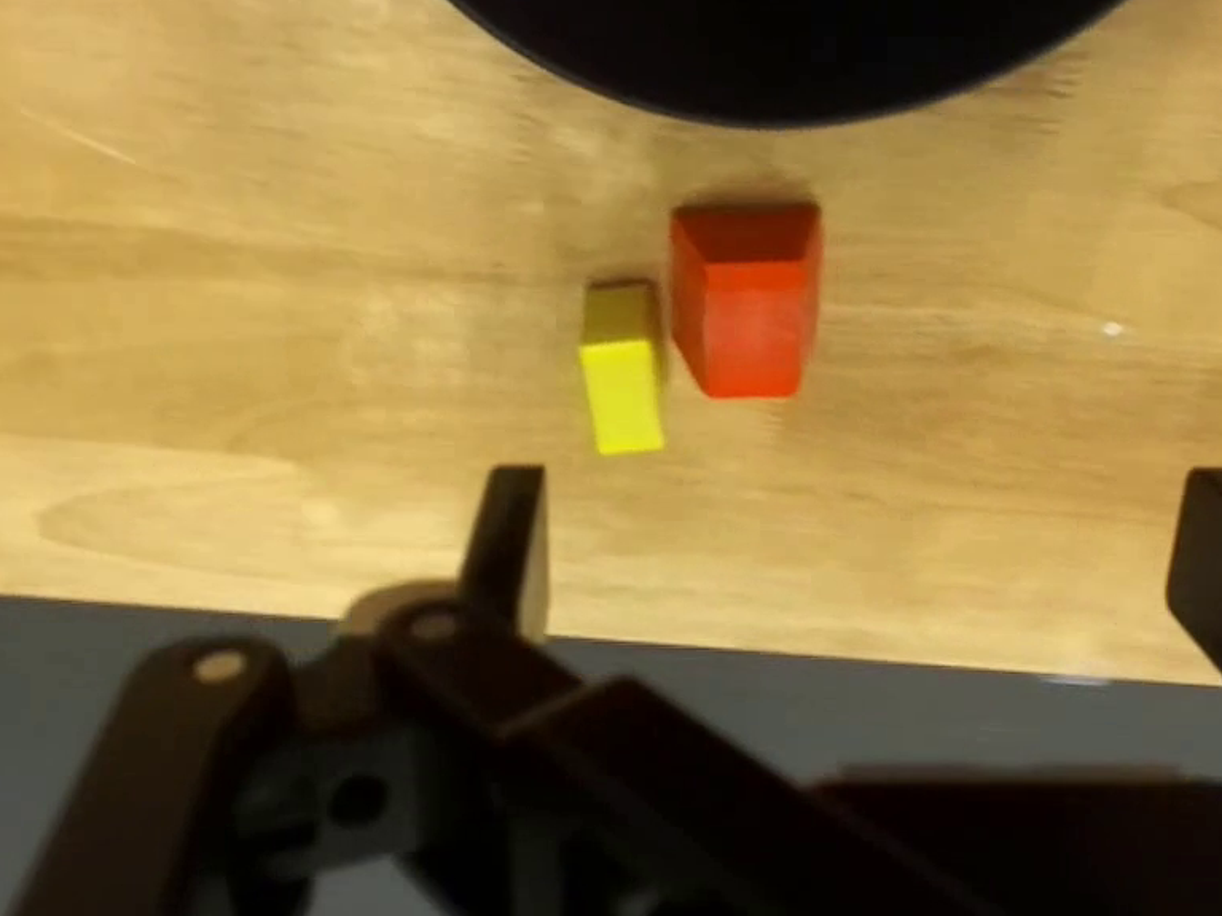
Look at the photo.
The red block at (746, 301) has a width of 3.9 centimetres.
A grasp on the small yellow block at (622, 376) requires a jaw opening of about 2.0 centimetres.
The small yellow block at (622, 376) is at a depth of 30.1 centimetres.
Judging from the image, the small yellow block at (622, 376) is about 4.7 centimetres long.
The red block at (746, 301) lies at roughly 28.4 centimetres from the camera.
